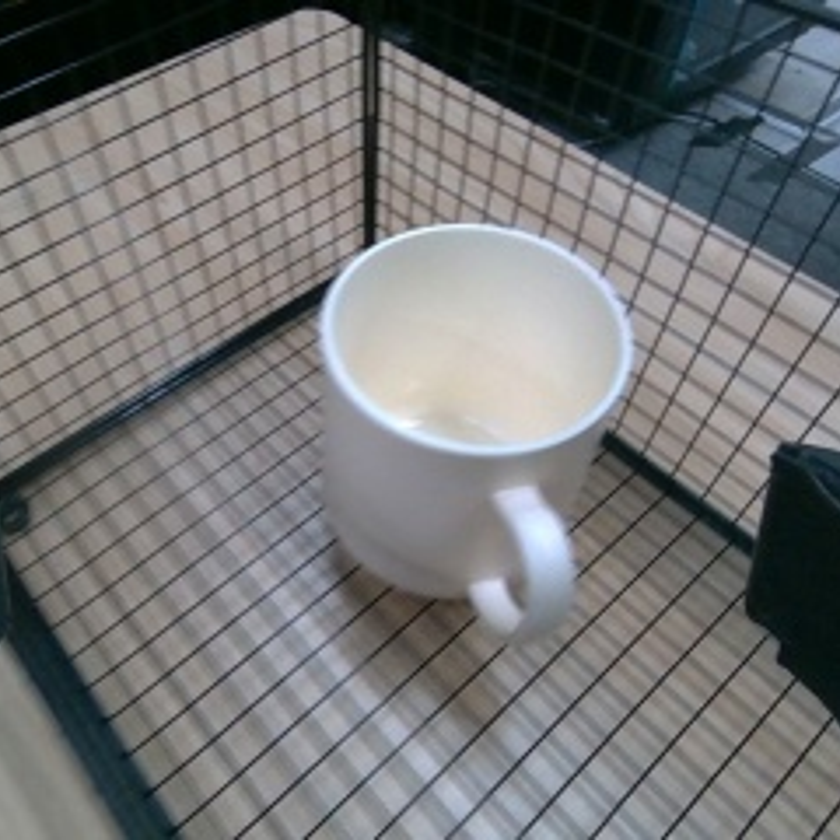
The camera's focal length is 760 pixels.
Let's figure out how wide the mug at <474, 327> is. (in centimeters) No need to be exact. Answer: 7
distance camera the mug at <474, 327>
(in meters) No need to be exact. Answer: 0.25
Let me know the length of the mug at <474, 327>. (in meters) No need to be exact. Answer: 0.11
